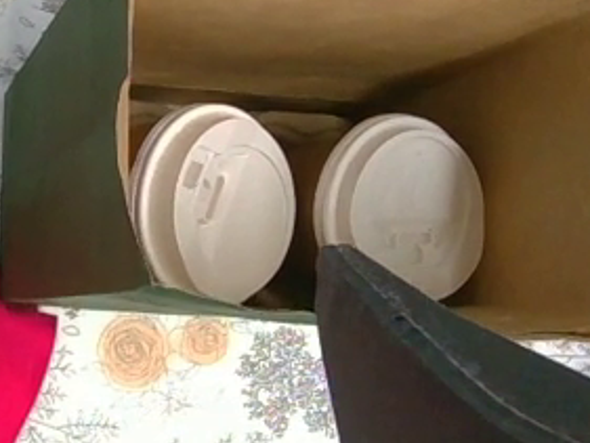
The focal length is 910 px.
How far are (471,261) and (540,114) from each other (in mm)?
75

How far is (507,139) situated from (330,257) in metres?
0.29

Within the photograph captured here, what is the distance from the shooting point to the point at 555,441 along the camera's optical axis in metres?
0.07

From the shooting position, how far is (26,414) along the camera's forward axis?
1.452ft

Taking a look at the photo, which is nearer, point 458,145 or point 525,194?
point 525,194

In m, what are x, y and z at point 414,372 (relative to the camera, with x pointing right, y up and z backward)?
(0.012, -0.016, -0.104)

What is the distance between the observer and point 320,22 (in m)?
0.37

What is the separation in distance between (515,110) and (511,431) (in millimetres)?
354

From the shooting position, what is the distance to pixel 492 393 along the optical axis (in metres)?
0.09

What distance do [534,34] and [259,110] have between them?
156 millimetres

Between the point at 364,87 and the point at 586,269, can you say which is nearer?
the point at 586,269

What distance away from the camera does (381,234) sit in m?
0.41

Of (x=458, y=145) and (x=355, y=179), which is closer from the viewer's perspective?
(x=355, y=179)

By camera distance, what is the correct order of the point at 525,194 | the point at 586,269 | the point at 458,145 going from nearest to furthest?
the point at 586,269 < the point at 525,194 < the point at 458,145

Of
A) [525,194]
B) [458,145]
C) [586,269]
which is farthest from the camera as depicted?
[458,145]

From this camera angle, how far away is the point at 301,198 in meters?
0.44

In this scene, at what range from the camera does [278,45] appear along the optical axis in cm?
39.3

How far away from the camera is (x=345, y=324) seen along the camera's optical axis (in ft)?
0.44

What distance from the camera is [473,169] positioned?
1.432 feet

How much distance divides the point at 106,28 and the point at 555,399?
0.615 ft

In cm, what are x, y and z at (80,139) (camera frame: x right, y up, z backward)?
(-6.3, 2.4, -26.1)

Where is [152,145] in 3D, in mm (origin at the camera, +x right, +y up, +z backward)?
(-58, 31, -361)

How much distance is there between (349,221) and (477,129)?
8.8cm
